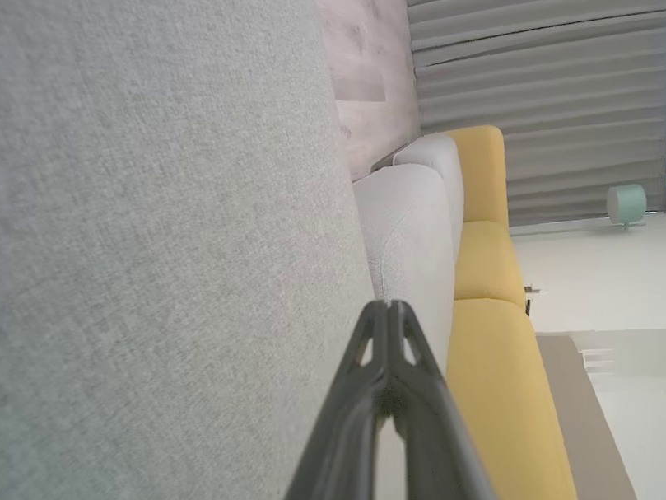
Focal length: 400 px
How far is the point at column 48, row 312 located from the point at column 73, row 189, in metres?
0.038
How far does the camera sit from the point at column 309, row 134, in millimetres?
310
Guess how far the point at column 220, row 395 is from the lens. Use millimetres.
178
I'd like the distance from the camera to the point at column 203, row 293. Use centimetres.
17.8
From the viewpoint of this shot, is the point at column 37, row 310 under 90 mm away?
Nope.
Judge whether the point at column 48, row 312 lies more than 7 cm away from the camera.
Yep.
